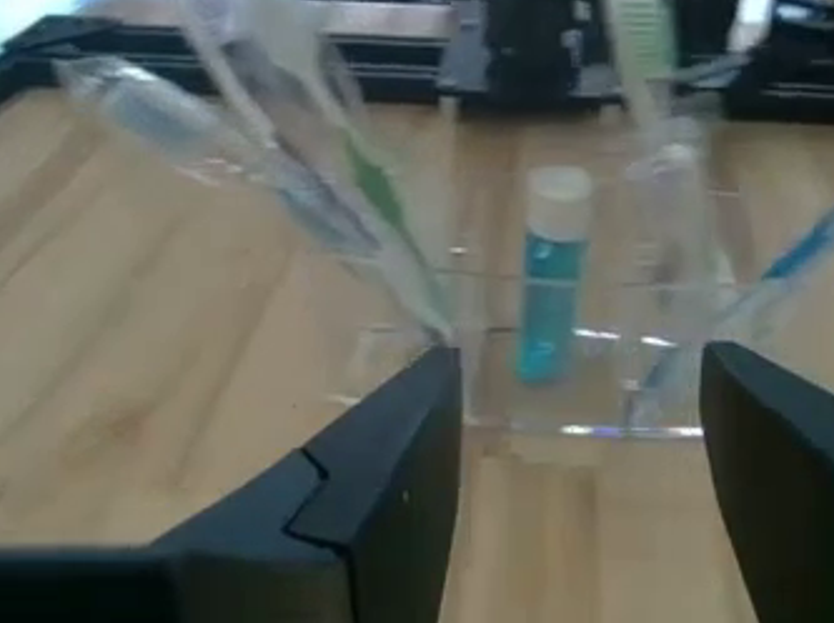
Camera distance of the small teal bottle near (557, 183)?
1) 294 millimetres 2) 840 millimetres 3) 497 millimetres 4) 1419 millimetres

1) 294 millimetres

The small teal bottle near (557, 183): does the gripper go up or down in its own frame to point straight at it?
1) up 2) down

2) down

